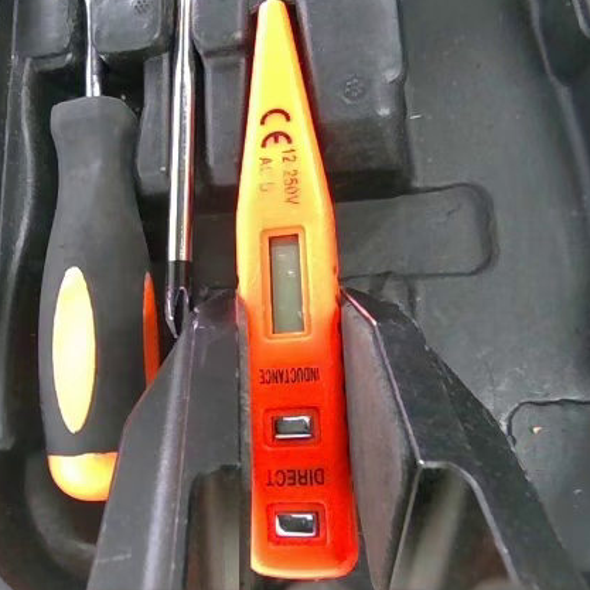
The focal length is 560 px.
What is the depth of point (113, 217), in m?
0.117
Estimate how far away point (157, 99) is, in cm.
12.1
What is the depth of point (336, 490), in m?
0.085
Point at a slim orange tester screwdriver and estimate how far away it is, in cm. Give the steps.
Location: (280, 279)
Edge pixels: (238, 261), (335, 256)
Size in pixels = sqrt((335 - 238)^2 + (261 - 256)^2) = 97 px
True size ≈ 1.7 cm
Distance = focal length * true size / size in pixels = 560 * 1.7 / 97 = 9.8 cm
